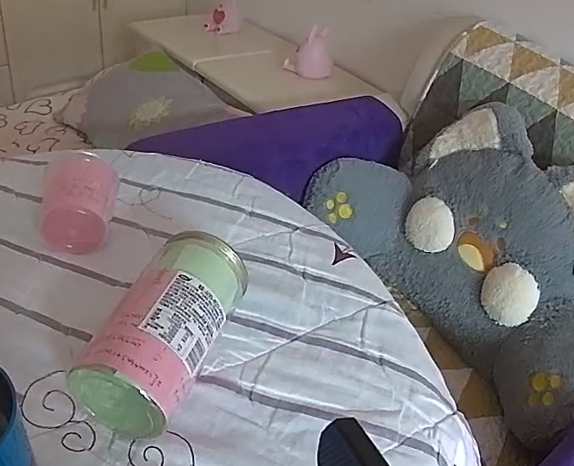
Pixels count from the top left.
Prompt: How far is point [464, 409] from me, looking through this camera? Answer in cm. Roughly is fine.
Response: roughly 74 centimeters

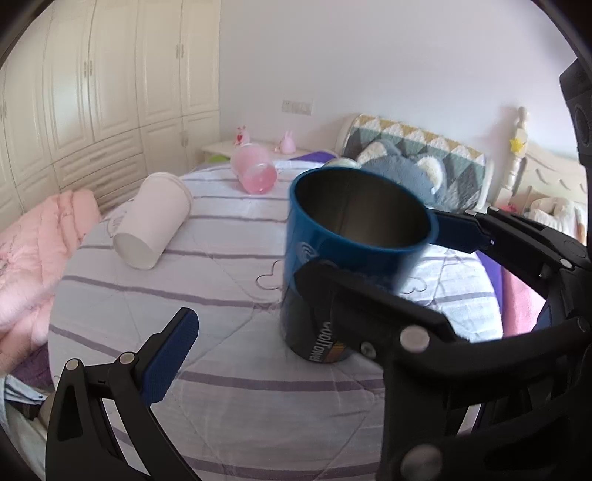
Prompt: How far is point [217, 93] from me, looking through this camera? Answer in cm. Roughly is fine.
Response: roughly 170 centimeters

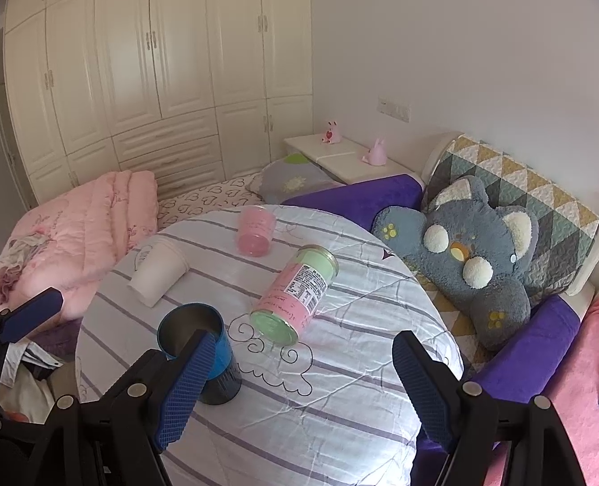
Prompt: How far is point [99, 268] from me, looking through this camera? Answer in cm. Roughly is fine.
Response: roughly 74 centimeters

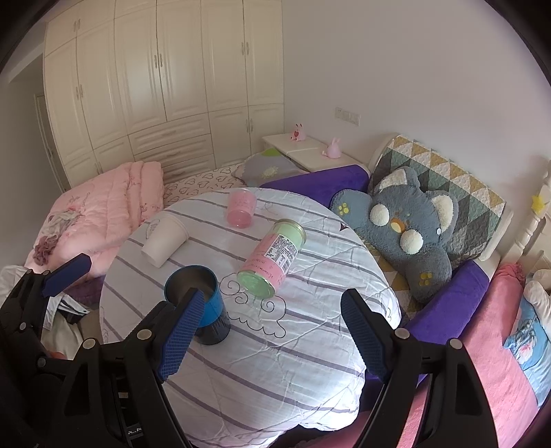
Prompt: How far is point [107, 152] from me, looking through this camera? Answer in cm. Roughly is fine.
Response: roughly 142 centimeters

